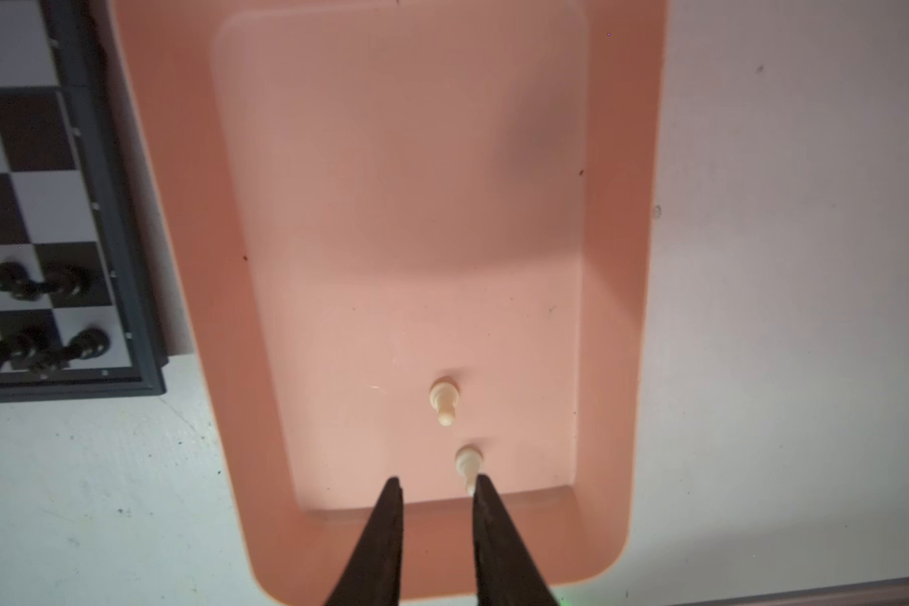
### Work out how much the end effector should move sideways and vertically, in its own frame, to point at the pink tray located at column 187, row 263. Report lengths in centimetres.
You'd move 9.6 cm left and 4.0 cm up.

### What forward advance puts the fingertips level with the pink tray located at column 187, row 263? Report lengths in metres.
Around 0.066 m to go.

